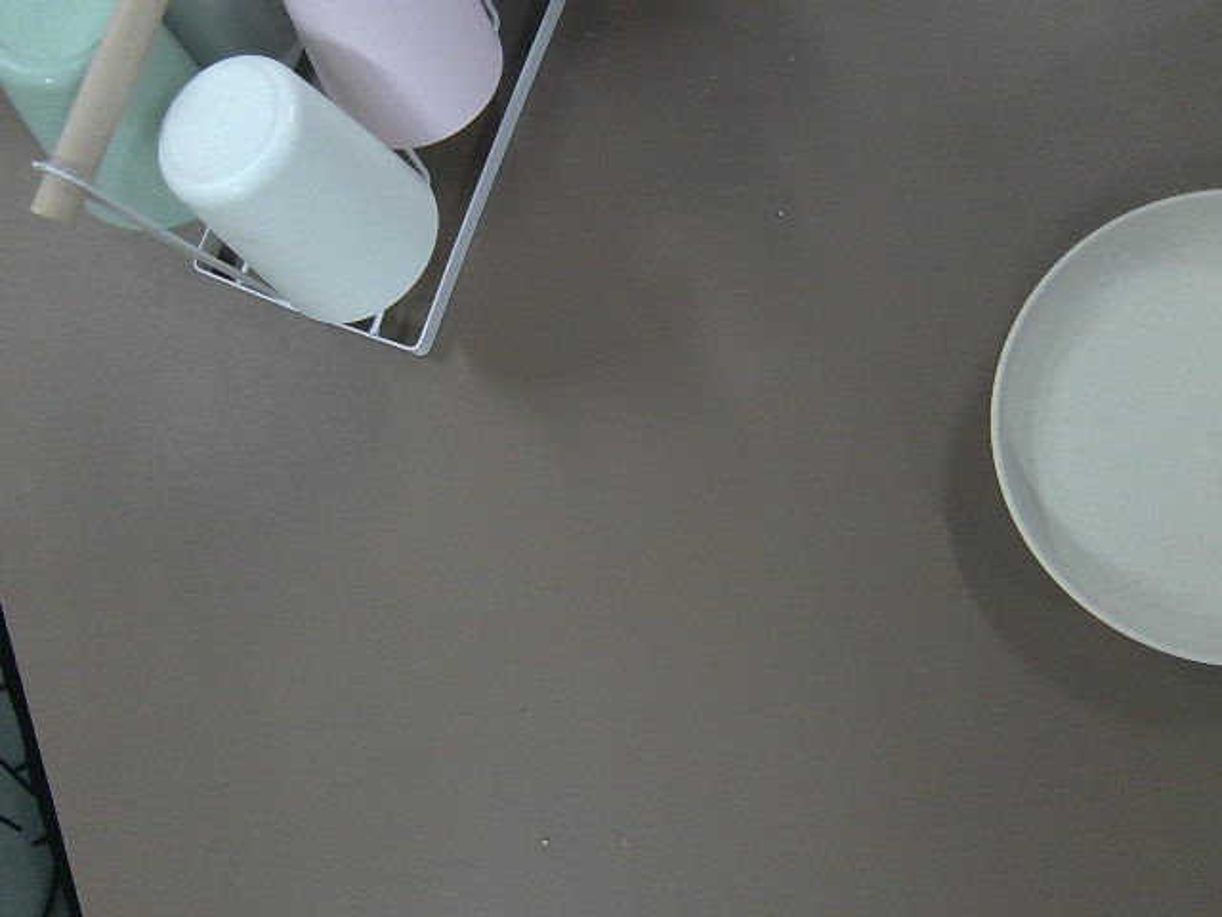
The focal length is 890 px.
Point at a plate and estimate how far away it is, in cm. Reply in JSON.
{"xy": [1127, 421], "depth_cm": 39.5}
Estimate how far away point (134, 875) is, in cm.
44.4
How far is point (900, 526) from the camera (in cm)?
40.6
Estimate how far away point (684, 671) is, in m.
0.41
